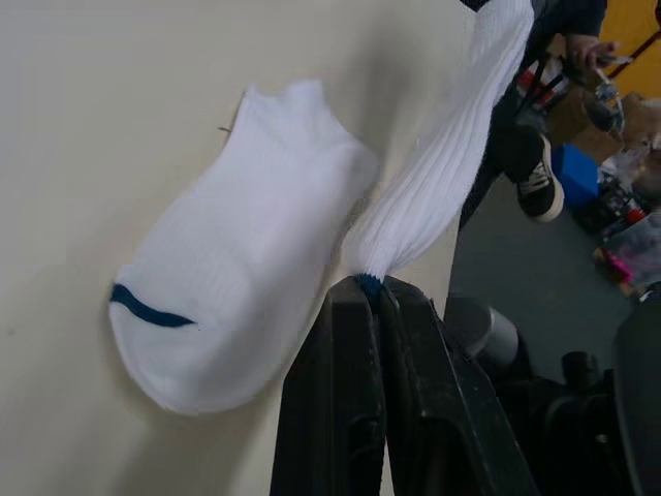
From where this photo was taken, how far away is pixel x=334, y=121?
approximately 0.29 meters
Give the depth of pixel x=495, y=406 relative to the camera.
approximately 0.06 meters
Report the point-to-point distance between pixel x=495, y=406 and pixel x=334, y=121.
approximately 0.26 meters
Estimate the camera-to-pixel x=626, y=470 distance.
approximately 0.23 meters
